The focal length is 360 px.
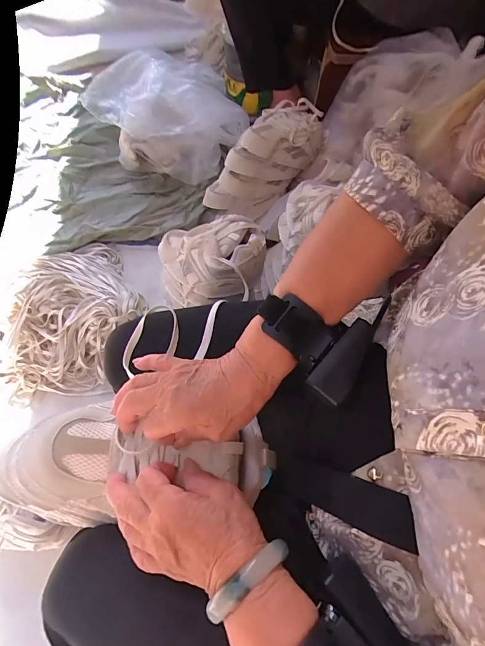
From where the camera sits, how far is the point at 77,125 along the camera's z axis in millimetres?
1145

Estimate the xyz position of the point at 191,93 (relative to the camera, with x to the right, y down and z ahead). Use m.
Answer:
(-0.139, -0.626, 0.984)

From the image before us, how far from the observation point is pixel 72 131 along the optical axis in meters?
1.146

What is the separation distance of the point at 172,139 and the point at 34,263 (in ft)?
1.563

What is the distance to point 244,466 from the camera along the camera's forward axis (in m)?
0.331

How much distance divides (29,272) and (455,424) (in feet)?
3.060

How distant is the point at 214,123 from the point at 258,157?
326 millimetres

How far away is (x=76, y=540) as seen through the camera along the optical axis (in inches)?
13.92

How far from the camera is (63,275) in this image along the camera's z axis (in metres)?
0.844

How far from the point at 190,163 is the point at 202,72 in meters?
0.330

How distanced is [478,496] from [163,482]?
20.6 cm

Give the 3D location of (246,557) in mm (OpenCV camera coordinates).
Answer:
(3, 153, 235)

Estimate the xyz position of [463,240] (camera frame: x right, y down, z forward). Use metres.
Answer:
(0.128, -0.048, 0.209)

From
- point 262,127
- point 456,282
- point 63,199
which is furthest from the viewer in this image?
point 63,199

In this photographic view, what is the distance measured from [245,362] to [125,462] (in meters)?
0.144

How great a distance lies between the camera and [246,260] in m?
0.549

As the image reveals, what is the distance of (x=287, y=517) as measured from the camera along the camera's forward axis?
0.336 m

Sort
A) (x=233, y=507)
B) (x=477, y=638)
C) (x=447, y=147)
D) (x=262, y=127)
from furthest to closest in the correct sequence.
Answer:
1. (x=262, y=127)
2. (x=233, y=507)
3. (x=447, y=147)
4. (x=477, y=638)

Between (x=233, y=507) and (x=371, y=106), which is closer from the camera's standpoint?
(x=233, y=507)

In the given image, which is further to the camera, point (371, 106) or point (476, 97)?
point (371, 106)

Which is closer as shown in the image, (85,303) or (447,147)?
(447,147)

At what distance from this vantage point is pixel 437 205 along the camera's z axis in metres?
0.232

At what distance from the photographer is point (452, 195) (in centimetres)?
22.7
